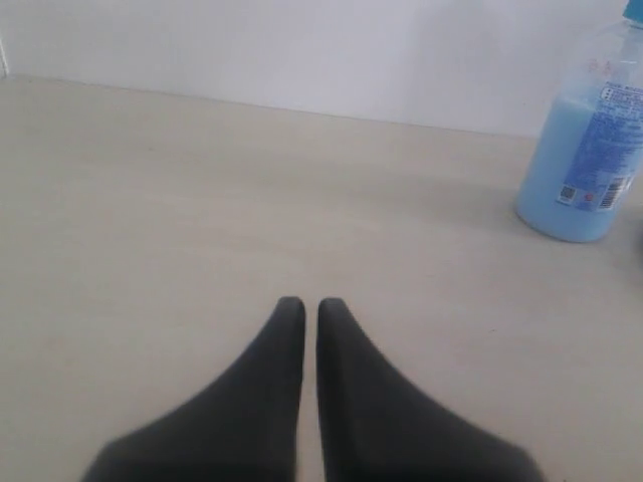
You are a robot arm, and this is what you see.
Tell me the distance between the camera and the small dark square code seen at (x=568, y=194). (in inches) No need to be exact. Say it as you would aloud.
Eighteen inches.

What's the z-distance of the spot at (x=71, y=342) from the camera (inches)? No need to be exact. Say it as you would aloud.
Thirteen inches.

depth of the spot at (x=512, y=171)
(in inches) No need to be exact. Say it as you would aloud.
Twenty-four inches.

